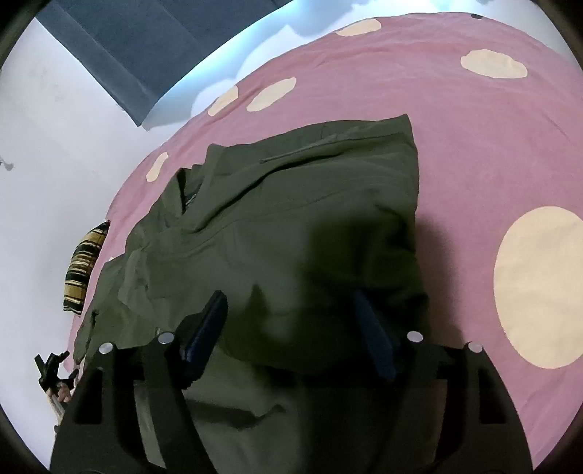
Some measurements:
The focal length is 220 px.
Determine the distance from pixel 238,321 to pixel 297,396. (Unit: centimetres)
It comes to 7 cm.
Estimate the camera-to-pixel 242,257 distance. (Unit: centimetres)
Approximately 17 cm.
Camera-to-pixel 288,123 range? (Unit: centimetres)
About 28 cm from the camera.
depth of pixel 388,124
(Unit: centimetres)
Close to 16 cm.
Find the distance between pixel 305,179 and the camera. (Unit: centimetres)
Roughly 17 cm from the viewpoint.
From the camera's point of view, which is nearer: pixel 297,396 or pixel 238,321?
It's pixel 297,396.
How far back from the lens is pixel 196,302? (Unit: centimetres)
It's roughly 18 cm from the lens.
